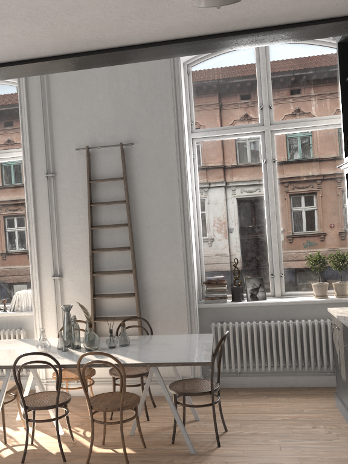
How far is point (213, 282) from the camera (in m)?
6.072
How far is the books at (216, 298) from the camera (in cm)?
607.2
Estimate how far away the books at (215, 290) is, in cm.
608.1
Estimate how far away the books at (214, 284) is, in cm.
608.2
